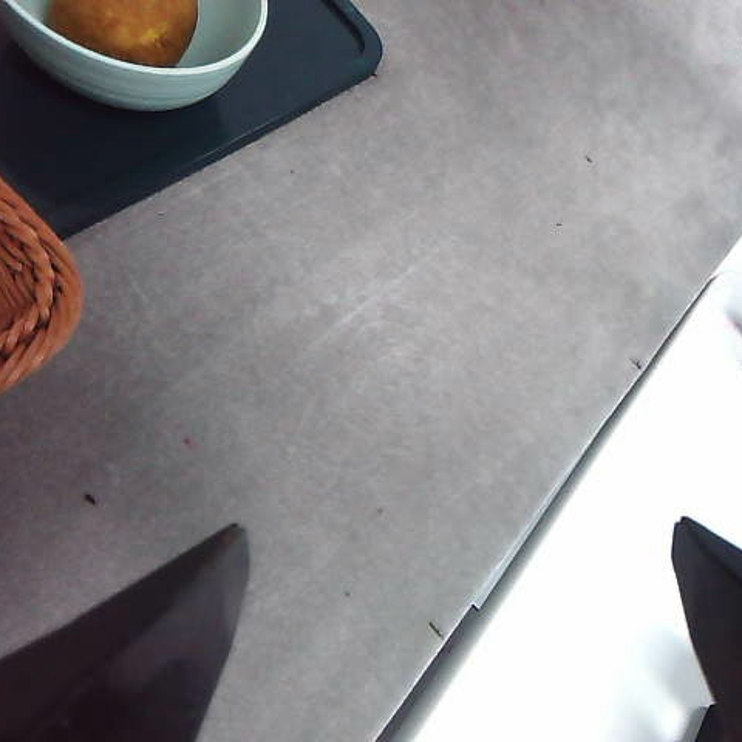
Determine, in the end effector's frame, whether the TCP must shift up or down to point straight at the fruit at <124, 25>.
Up

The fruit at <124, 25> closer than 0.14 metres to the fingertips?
No

